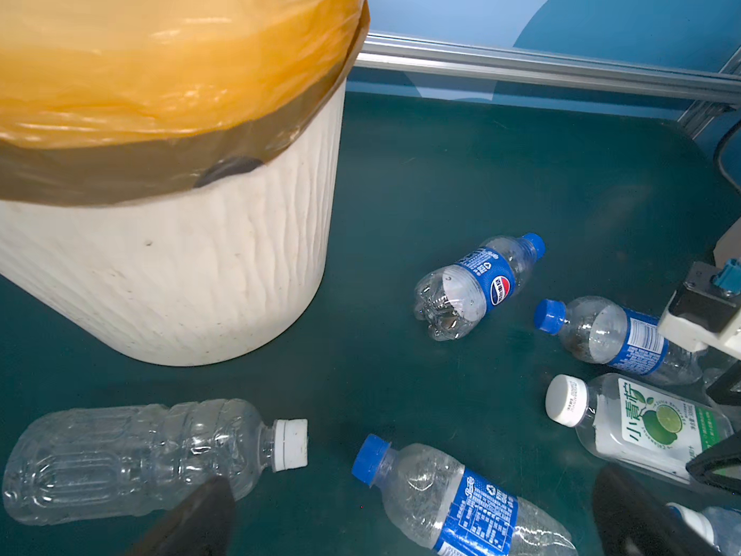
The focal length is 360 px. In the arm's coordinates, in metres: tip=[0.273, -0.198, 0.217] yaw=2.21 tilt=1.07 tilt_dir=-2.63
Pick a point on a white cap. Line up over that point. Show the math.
White cap: at (292, 429)
Spot straight below the gripper: (345, 511)
Error right in the picture ≈ -0.043 m
Error up in the picture ≈ 0.042 m
Picture right, in the arm's axes = (cos(yaw), sin(yaw)) = (cos(2.21), sin(2.21)) = (-0.597, 0.803)
Picture up, in the arm's axes = (-sin(yaw), cos(yaw)) = (-0.803, -0.597)
Move = error right · picture right + error up · picture up = -0.043 · (-0.597, 0.803) + 0.042 · (-0.803, -0.597) = (-0.008, -0.060) m
New position = tip + move = (0.273, -0.198) + (-0.008, -0.060) = (0.265, -0.258) m
Distance to move = √((-0.008)² + (-0.060)²) = 0.061 m
Lined up already (within 0.02 m)? 0.061 ≥ 0.02, so no
